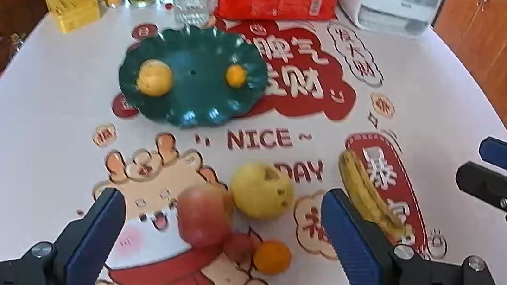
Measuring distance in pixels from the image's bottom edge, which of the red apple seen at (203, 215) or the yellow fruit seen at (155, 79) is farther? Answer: the yellow fruit
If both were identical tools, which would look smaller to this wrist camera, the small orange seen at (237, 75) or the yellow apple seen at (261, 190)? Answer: the small orange
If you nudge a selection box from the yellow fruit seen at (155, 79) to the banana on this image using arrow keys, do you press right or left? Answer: right
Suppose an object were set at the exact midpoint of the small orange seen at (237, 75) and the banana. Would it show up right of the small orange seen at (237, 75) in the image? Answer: yes
